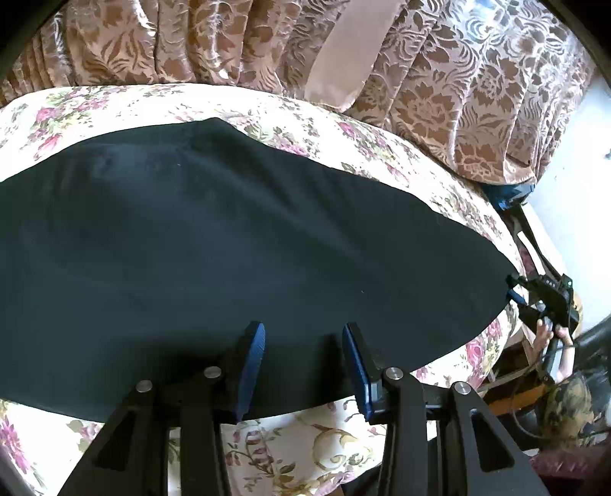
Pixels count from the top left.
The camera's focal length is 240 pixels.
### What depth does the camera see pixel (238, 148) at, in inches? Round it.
7 inches

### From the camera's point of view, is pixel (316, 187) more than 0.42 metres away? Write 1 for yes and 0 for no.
0

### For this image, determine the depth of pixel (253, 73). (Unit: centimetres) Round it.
36 centimetres

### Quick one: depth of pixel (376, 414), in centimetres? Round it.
6 centimetres

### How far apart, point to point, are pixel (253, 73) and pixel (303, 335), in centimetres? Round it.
51 centimetres

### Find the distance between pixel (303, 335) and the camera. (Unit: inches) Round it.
6 inches

